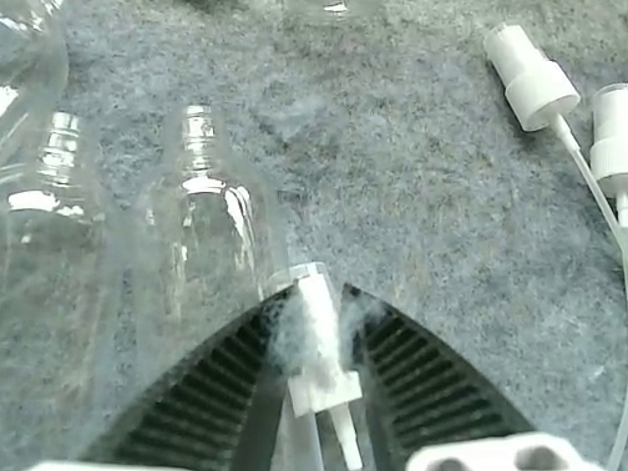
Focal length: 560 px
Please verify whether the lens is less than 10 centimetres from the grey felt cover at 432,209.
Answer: no
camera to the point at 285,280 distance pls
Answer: 16.9 centimetres, roughly.
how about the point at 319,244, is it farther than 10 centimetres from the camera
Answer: yes
